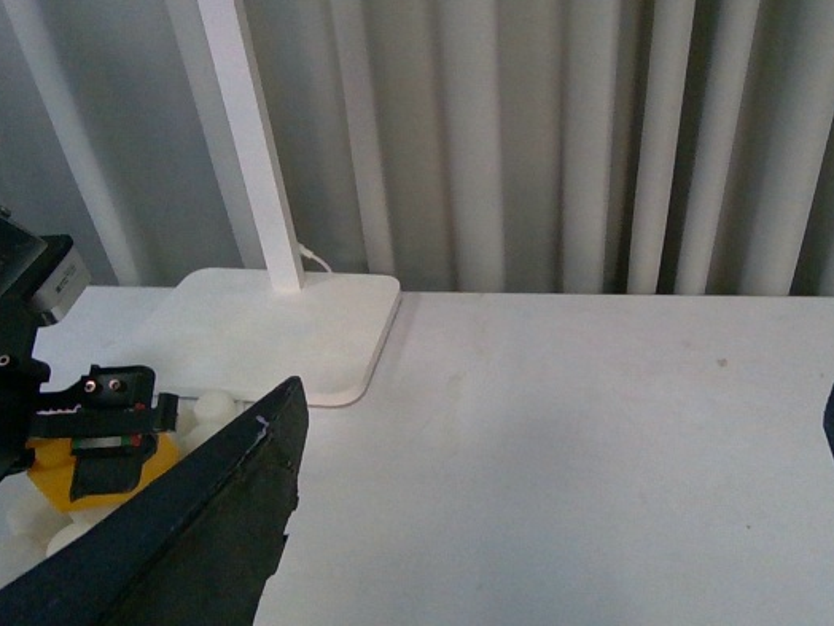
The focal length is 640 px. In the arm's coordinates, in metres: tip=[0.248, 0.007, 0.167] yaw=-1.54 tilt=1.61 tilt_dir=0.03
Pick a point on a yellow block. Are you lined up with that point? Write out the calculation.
Yellow block: pixel (50, 473)
Where the gripper would land, going straight down: below the picture
Offset right in the picture ~ -0.218 m
Offset up in the picture ~ 0.129 m
Picture right, in the arm's axes = (cos(yaw), sin(yaw)) = (cos(-1.54), sin(-1.54)) = (0.031, -1.000)
Picture up, in the arm's axes = (-sin(yaw), cos(yaw)) = (1.000, 0.031)
Move = offset right * picture right + offset up * picture up = -0.218 * (0.031, -1.000) + 0.129 * (1.000, 0.031) = (0.122, 0.222) m
Target = tip + move = (0.248, 0.007) + (0.122, 0.222) = (0.370, 0.229) m
Distance to move = sqrt(0.122**2 + 0.222**2) = 0.253 m
Lined up (within 0.02 m)? 0.253 >= 0.02, so no
